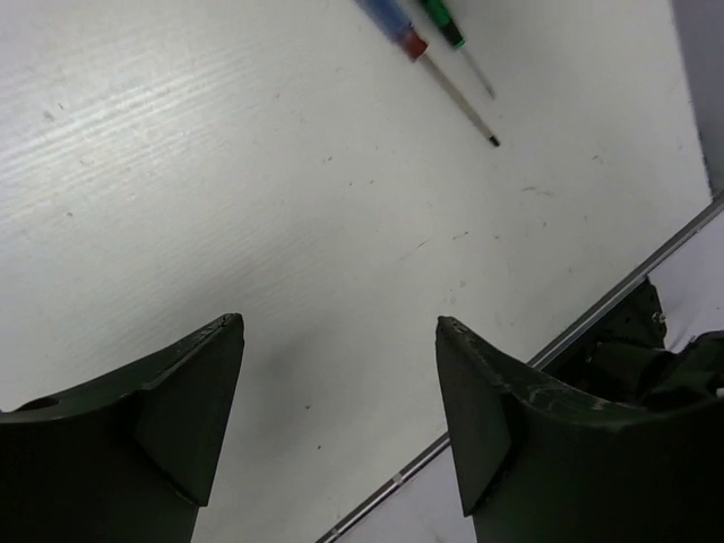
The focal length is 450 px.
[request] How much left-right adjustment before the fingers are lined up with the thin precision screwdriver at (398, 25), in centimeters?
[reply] That's 3.5 cm to the right.
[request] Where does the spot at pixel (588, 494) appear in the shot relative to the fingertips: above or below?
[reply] The spot at pixel (588, 494) appears below the fingertips in the shot.
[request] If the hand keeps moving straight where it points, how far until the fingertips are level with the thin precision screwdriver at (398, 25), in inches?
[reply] Around 9.6 in forward.
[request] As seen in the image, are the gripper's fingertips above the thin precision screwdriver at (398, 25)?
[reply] No.
